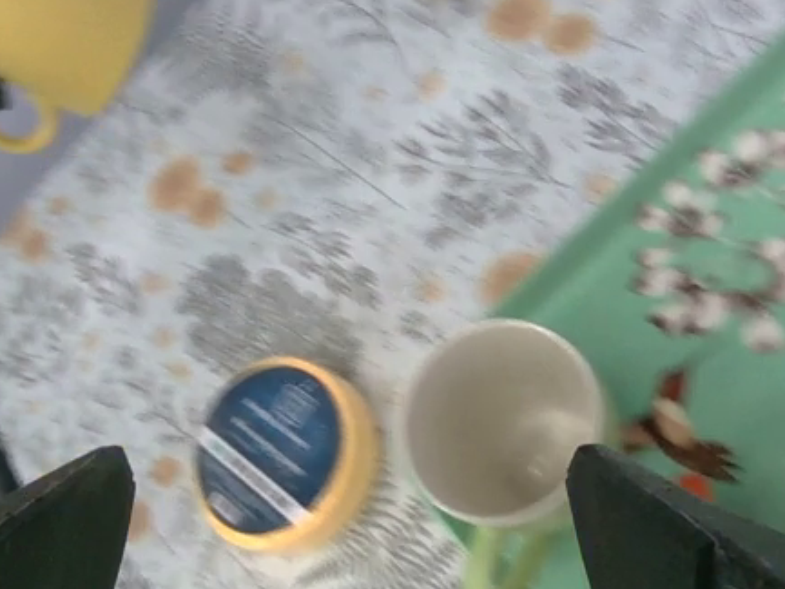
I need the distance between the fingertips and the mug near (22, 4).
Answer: 31.6 cm.
